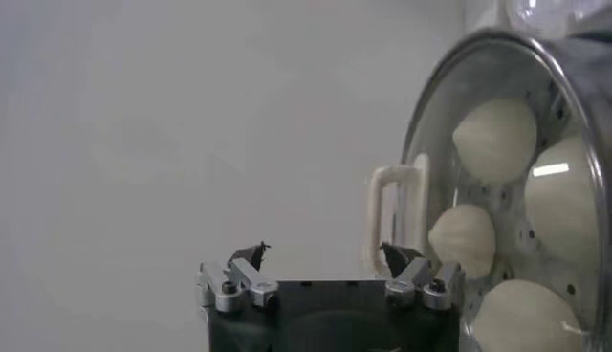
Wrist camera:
The difference in camera distance, point x=121, y=94 minus point x=515, y=306, is 0.385 m.
Point x=519, y=101 is at a depth of 0.279 m.
Out of point x=567, y=275 and point x=433, y=223, closest to the camera is point x=567, y=275.
